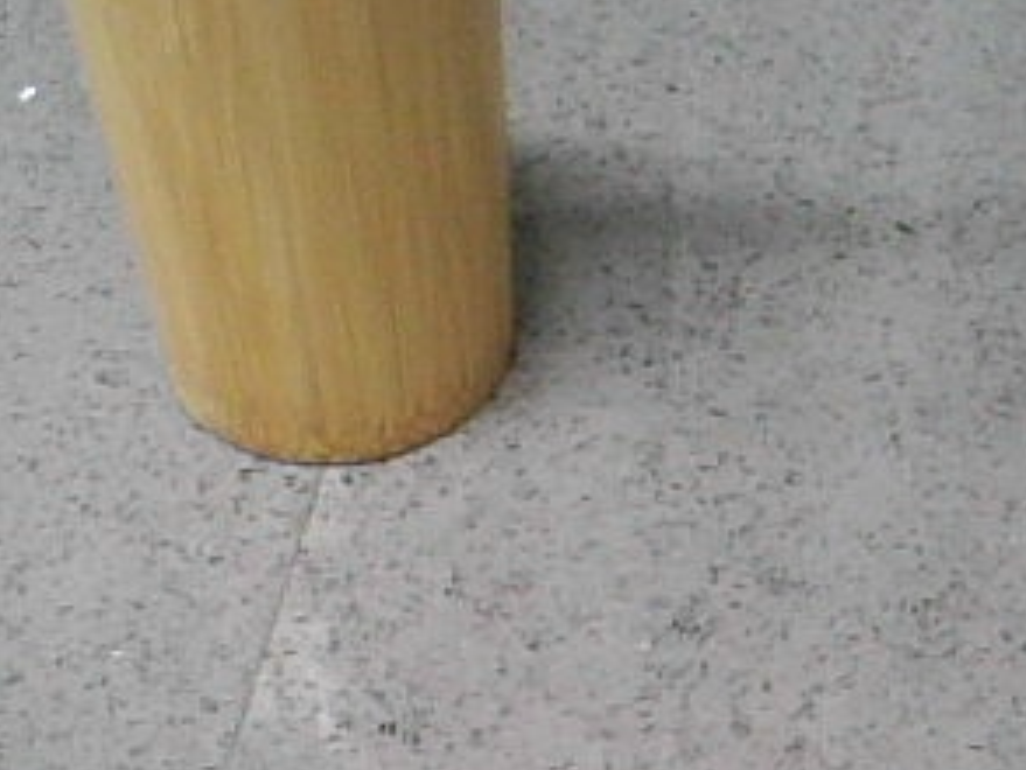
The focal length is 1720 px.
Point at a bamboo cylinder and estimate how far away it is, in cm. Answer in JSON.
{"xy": [281, 1], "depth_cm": 28.6}
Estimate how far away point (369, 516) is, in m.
0.370
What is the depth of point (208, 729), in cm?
33.9
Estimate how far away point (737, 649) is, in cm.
34.9
